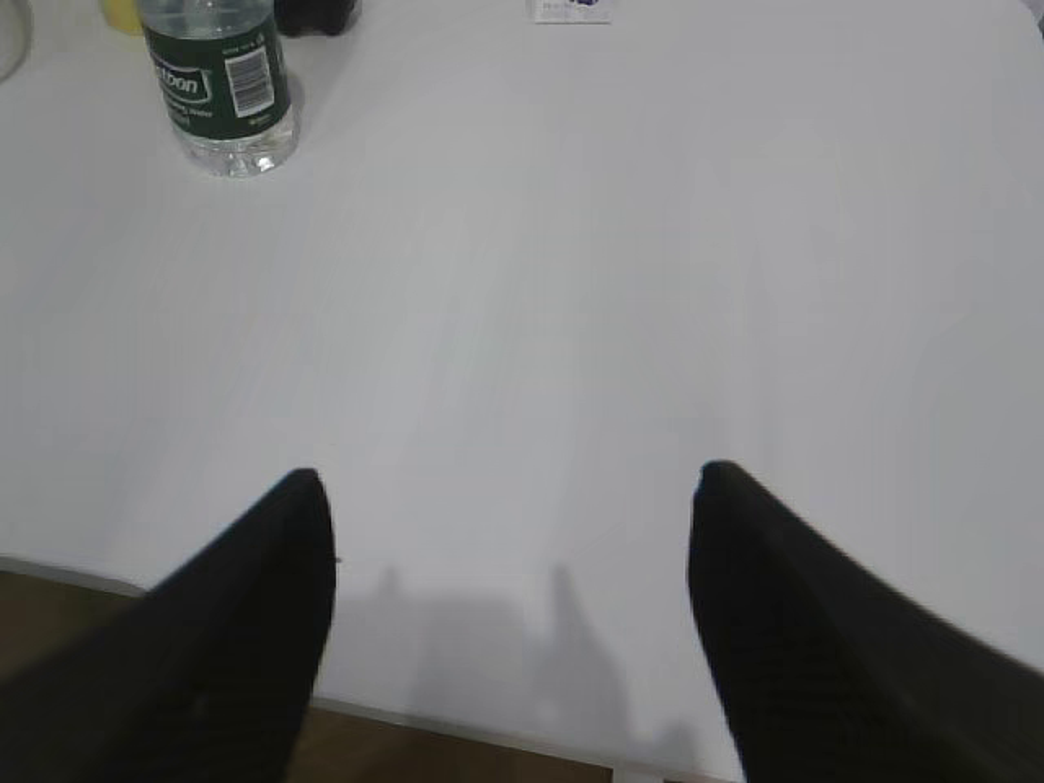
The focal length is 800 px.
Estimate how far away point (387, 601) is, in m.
0.28
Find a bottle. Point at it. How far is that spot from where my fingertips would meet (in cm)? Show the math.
Where the fingertips would meet: pixel (518, 529), depth ≈ 12.1 cm
Bottle: pixel (216, 49), depth ≈ 33.9 cm
Ahead = object depth - fingertip depth = 33.9 - 12.1 = 21.8 cm
Right of the fingertips ≈ -12.9 cm
Down from the fingertips ≈ -15.7 cm
Straight-line distance = √(ahead² + right² + down²) = √(21.8² + (-12.9)² + (-15.7)²) = 29.8 cm
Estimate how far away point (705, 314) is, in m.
0.36
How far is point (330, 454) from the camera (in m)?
0.31
